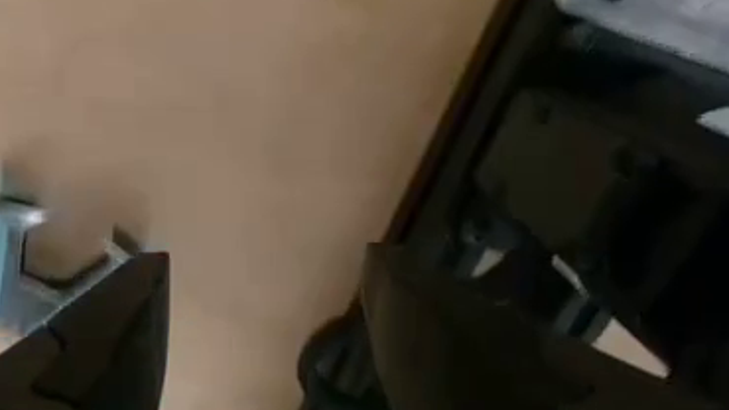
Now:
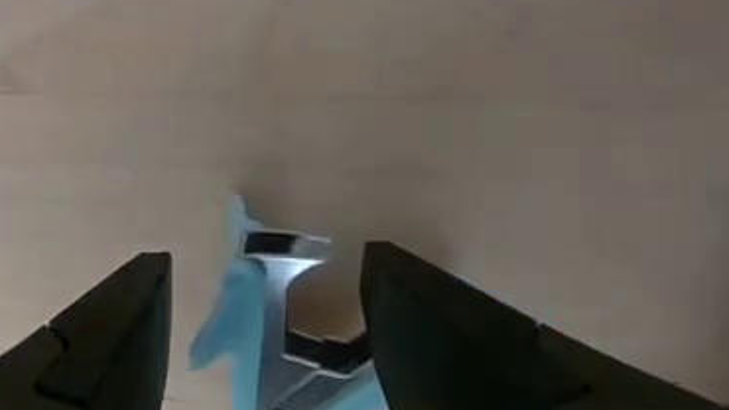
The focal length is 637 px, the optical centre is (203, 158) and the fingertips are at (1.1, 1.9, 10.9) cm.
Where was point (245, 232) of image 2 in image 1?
out of view
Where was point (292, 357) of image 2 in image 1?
[25, 280]
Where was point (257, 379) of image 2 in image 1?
out of view
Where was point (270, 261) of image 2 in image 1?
[19, 213]
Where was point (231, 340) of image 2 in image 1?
out of view
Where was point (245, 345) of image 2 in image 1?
out of view
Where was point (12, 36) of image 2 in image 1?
out of view
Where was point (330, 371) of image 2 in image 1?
[50, 293]
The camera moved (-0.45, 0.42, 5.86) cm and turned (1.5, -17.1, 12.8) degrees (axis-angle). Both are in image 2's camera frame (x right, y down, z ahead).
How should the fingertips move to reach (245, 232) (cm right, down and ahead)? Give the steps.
In image 1: out of view, so can't triangulate
Depth ≈ 12.8 cm
Right of the camera = (x - centre x) × depth / focal length = (245 - 203) × 12.8 / 637 = 0.8 cm
Down from the camera = (y - centre y) × depth / focal length = (232 - 158) × 12.8 / 637 = 1.5 cm
Offset = (right, down, depth) - fingertips = (0.8, 1.5, 12.8) - (1.1, 1.9, 10.9) = (-0.3, -0.4, 1.9) cm
Between the fingers? no
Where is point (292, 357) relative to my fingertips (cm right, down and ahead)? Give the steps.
In image 1: (25, 280)
Lens distortion: small
With the camera's turn undone = (25, 280) rotated by (-1.5, 17.1, -12.8) degrees = (250, 308)
Disparity in y = 308 - 357 = -49 px
Pixels from centre = 308 - 158 = 150 px
Depth = (focal length × move down - pixels from centre × move ahead) / disparity = (637 × 0.42 - 150 × 5.86) / (-49) = (267.54 - 879) / (-49) = -611.46 / (-49) = 12.5 cm
Right of the camera = (x - centre x) × depth / focal length = (292 - 203) × 12.5 / 637 = 1.7 cm
Down from the camera = (y - centre y) × depth / focal length = (357 - 158) × 12.5 / 637 = 3.9 cm
Offset = (right, down, depth) - fingertips = (1.7, 3.9, 12.5) - (1.1, 1.9, 10.9) = (0.6, 2.0, 1.6) cm
Between the fingers? no
